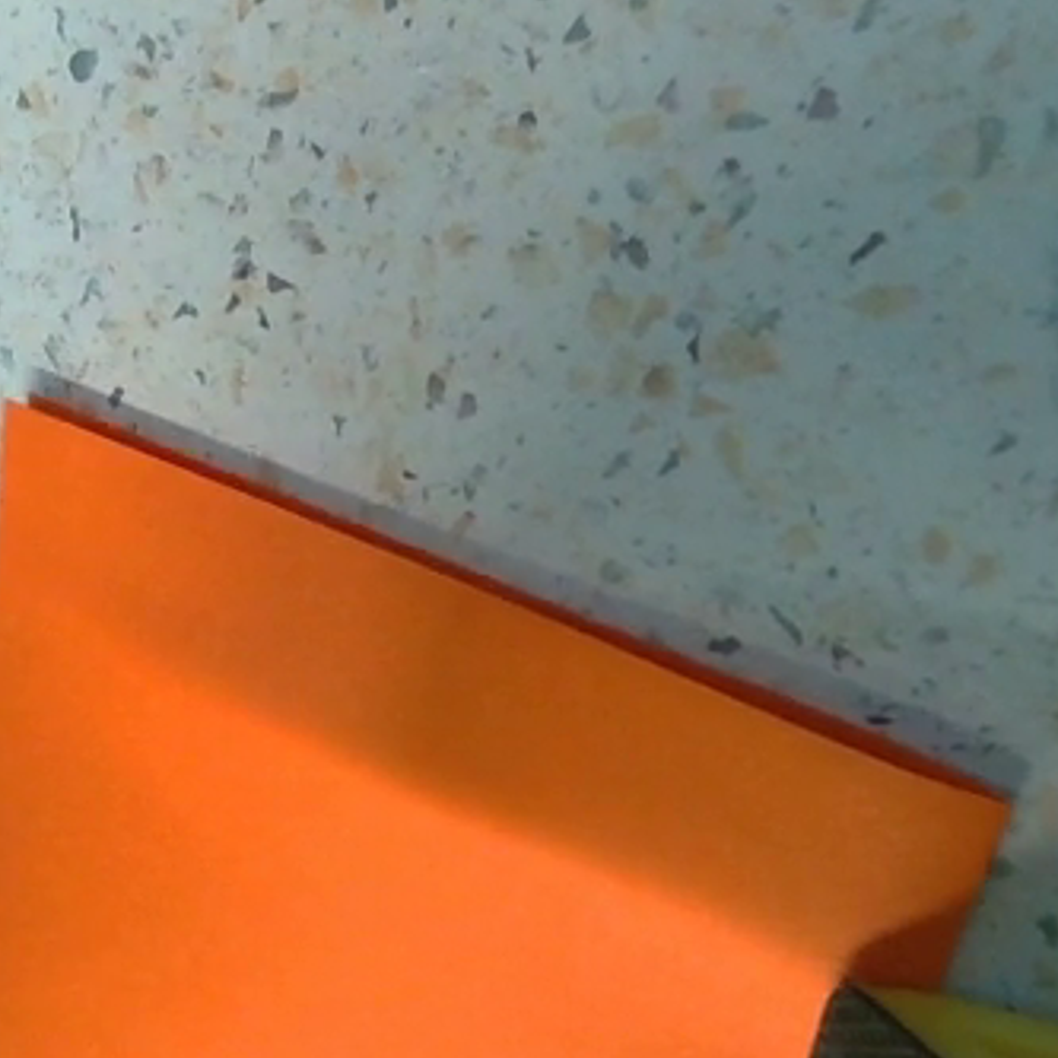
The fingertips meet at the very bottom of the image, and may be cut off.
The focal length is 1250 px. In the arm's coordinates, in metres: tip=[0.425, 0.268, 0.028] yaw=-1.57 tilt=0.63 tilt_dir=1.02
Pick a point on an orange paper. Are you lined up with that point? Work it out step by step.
Orange paper: at (398, 932)
Spot straight below the gripper: (497, 967)
Error right in the picture ≈ -0.010 m
Error up in the picture ≈ 0.000 m
Picture right, in the arm's axes = (cos(yaw), sin(yaw)) = (cos(-1.57), sin(-1.57)) = (0.001, -1.000)
Picture up, in the arm's axes = (-sin(yaw), cos(yaw)) = (1.000, 0.001)
Move = error right * picture right + error up * picture up = -0.010 * (0.001, -1.000) + 0.000 * (1.000, 0.001) = (0.000, 0.010) m
Goal = tip + move = (0.425, 0.268) + (0.000, 0.010) = (0.425, 0.278) m
Length of the move = sqrt(0.000^2 + 0.010^2) = 0.010 m
Lined up (within 0.02 m)? 0.010 < 0.02, so yes
